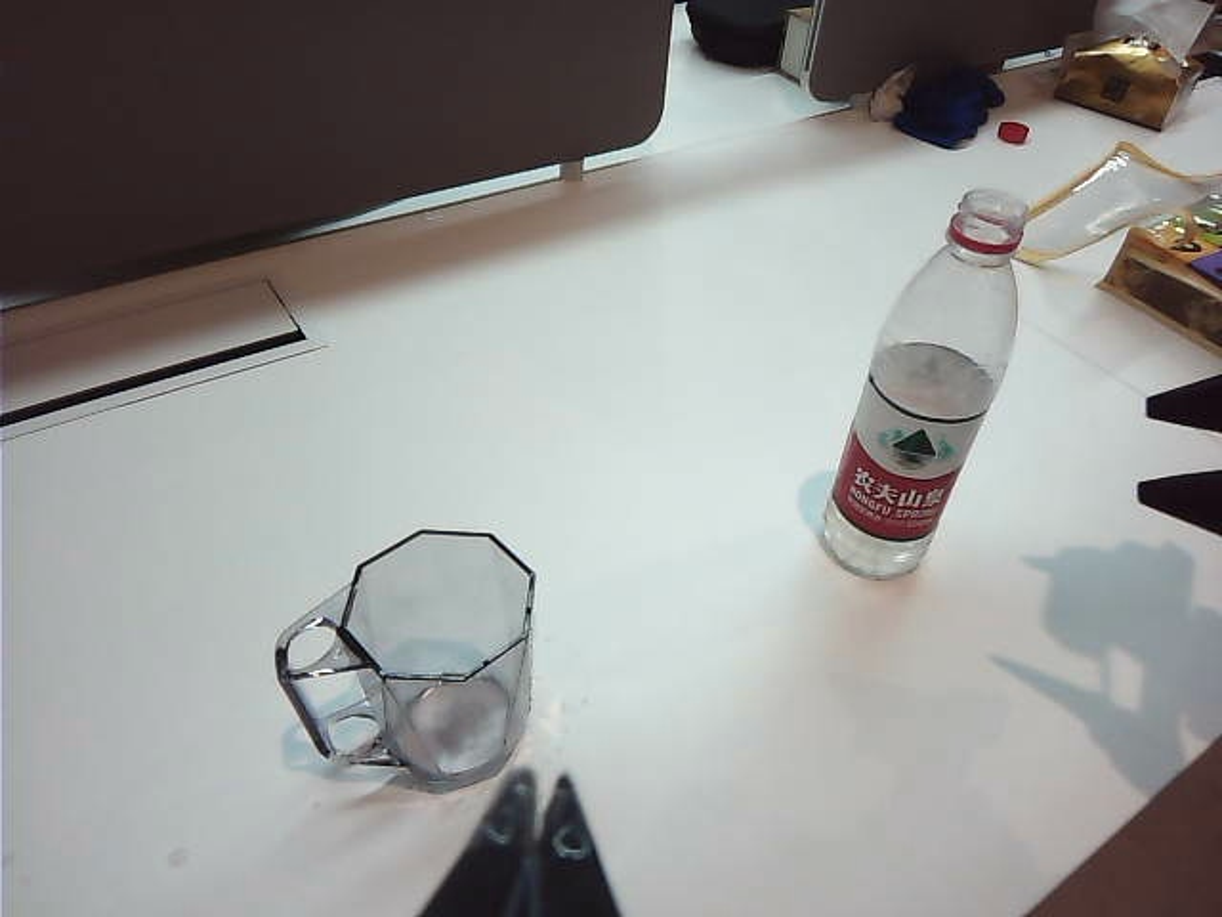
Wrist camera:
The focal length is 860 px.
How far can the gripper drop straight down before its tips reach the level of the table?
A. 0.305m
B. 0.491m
A

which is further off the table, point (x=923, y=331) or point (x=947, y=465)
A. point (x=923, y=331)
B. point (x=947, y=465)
A

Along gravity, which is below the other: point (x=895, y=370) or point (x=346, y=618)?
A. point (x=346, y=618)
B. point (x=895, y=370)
A

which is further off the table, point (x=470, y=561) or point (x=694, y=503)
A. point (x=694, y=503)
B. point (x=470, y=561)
B

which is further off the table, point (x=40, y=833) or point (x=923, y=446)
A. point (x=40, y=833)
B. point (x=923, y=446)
B

